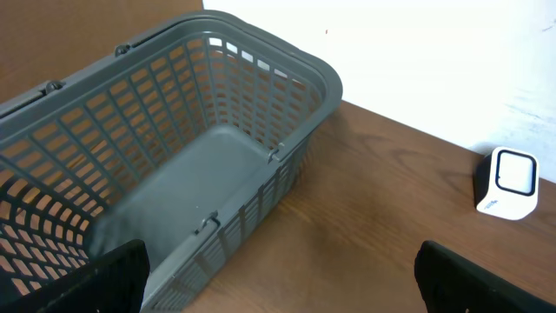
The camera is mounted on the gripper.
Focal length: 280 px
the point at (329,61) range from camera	689 millimeters.
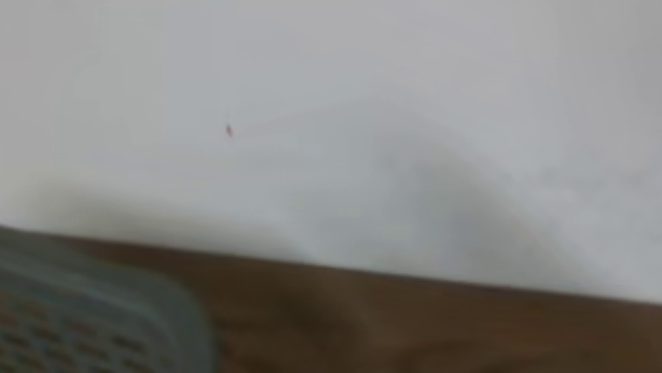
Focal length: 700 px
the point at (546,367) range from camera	606 millimeters.
